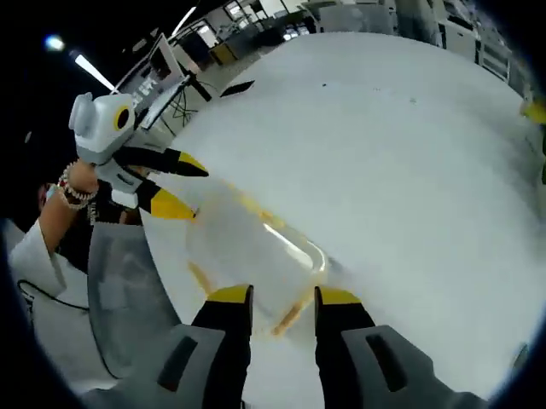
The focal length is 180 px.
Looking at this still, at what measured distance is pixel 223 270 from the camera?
25.9 cm

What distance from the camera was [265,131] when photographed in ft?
1.17

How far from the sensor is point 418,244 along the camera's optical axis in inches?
6.61

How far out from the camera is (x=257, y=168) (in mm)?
319

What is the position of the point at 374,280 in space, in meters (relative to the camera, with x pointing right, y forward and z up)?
(0.108, 0.176, -0.084)

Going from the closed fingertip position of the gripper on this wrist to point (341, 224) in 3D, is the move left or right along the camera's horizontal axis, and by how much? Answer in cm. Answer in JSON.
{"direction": "right", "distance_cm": 6.7}

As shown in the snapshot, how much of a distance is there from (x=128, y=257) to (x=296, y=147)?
1.596 ft

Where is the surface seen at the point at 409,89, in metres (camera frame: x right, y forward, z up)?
(0.287, 0.256, 0.260)

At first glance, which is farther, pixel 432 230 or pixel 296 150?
pixel 296 150

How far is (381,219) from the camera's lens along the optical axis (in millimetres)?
201

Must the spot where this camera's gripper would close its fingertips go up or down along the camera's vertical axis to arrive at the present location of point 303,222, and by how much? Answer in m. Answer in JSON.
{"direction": "up", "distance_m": 0.035}

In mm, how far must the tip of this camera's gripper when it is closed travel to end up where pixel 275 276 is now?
104

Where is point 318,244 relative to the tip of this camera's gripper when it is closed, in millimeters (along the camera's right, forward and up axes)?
(38, 94, 9)

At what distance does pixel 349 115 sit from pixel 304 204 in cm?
19.5

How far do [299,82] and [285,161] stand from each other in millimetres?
287

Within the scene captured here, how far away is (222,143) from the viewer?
1.338ft

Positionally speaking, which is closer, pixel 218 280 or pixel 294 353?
pixel 294 353

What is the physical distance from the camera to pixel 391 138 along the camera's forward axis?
236 millimetres

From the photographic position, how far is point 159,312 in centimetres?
26.6

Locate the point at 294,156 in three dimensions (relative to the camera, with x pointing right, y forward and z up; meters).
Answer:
(0.025, 0.296, 0.086)

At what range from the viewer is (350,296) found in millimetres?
88

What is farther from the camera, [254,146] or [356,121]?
[254,146]

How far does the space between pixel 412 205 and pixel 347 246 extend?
0.10 m

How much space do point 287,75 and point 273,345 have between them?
0.65m

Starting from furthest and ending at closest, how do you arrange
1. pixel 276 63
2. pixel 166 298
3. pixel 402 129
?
1. pixel 276 63
2. pixel 166 298
3. pixel 402 129

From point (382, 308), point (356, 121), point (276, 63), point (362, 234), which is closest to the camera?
point (382, 308)

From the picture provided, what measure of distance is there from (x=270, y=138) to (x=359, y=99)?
205mm
